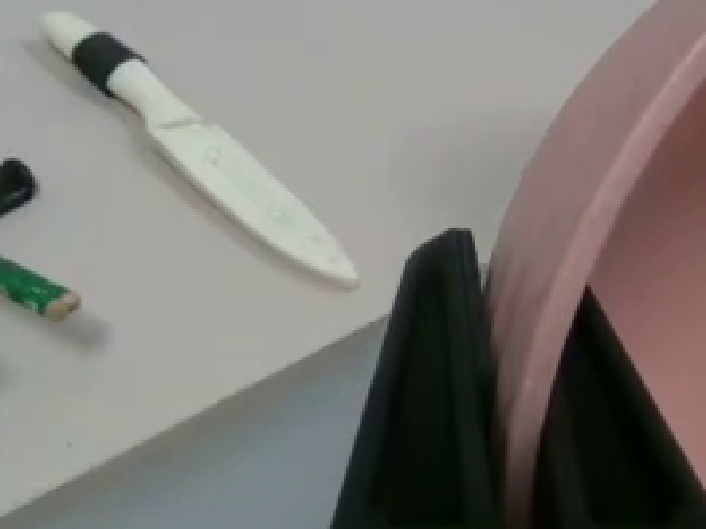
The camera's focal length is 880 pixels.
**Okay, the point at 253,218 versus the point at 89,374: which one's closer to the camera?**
the point at 89,374

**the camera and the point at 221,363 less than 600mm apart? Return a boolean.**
true

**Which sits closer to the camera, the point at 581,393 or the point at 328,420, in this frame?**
the point at 581,393

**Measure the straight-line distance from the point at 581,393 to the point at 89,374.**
239mm

